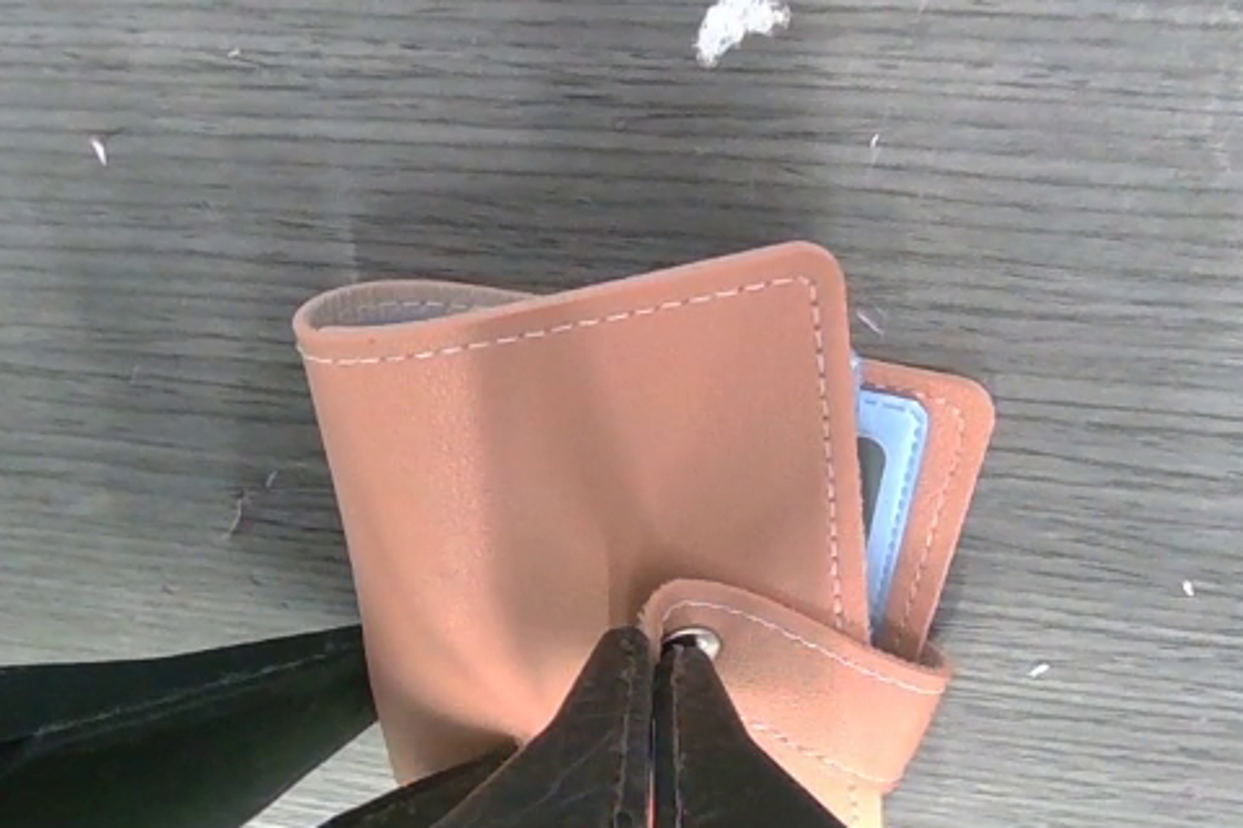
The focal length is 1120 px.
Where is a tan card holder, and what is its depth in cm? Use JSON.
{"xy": [591, 438], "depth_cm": 12.7}
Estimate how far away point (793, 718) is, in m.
0.15
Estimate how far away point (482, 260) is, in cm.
12.8
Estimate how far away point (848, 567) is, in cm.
13.6
